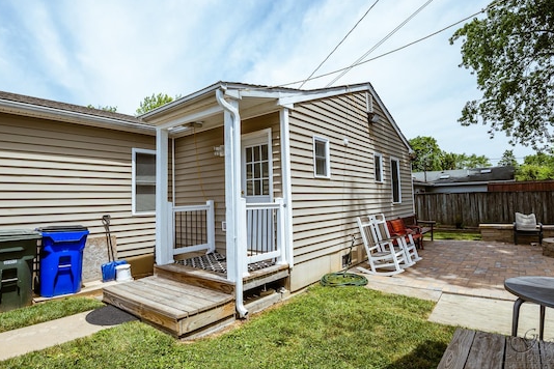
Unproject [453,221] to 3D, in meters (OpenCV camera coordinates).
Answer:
(7.71, 1.61, 13.51)

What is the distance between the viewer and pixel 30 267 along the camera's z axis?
4.24 meters

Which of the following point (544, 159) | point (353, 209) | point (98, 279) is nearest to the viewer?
point (98, 279)

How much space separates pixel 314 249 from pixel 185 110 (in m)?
3.31

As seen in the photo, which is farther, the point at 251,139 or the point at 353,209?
the point at 353,209

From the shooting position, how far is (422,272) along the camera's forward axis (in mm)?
6141

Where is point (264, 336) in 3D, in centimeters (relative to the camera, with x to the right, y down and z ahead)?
(-15, 174, 342)

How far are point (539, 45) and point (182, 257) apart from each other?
46.4ft

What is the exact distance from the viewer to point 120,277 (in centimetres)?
544

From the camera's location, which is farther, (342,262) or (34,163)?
(342,262)

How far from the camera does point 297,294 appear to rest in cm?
492

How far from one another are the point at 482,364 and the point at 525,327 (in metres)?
2.69

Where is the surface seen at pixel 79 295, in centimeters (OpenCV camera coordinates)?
(-327, 184, 474)

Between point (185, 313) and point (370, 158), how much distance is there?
6258 mm

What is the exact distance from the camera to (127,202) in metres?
6.16

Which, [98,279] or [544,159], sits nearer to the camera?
[98,279]

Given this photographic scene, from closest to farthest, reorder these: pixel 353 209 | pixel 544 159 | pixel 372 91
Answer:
pixel 353 209 → pixel 372 91 → pixel 544 159

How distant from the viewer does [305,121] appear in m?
5.44

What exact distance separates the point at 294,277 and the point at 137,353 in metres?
2.61

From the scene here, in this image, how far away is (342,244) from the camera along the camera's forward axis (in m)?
6.46

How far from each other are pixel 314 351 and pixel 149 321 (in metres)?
2.08

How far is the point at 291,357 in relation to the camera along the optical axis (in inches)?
117

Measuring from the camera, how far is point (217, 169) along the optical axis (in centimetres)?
587
